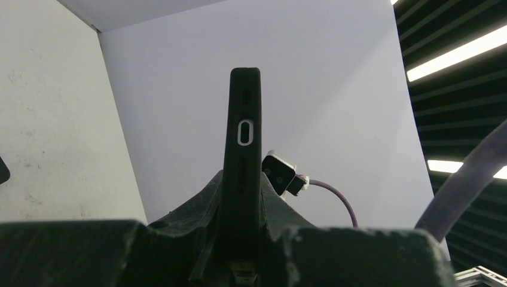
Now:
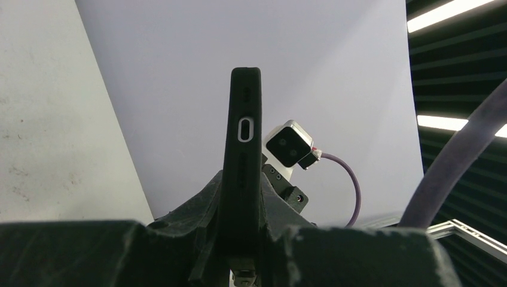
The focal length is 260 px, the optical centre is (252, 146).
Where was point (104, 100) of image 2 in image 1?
[119, 139]
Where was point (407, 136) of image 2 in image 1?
[416, 176]
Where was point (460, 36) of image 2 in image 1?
[458, 84]
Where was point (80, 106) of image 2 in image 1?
[96, 143]
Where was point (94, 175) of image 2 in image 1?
[103, 210]
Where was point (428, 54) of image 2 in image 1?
[430, 101]
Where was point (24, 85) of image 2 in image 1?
[50, 121]
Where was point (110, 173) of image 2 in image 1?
[118, 209]
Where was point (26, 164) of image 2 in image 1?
[41, 193]
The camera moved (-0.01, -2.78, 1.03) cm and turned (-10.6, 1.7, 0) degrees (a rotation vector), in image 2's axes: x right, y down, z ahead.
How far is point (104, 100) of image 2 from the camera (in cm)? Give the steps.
Same point in image 1: (119, 139)
Lens distortion: small
With the camera's turn undone = (119, 139) rotated by (10.6, -1.7, 0) degrees = (106, 90)
Disparity in y = 90 − 100 = -10 px
Pixels from centre = 90 − 146 = -56 px
Depth = (focal length × move down − pixels from centre × move ahead) ÷ disparity = (260 × (-2.78) − (-56) × 1.03) ÷ (-10) = (-722.8 − (-57.68)) ÷ (-10) = -665.12 ÷ (-10) = 66.5 cm
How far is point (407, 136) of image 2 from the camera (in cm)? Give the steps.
Same point in image 1: (416, 176)
Lens distortion: small
With the camera's turn undone = (416, 176) rotated by (10.6, -1.7, 0) degrees = (405, 128)
Disparity in y = 128 − 136 = -8 px, too small to triangulate
Estimated depth ≈ 87.8 cm
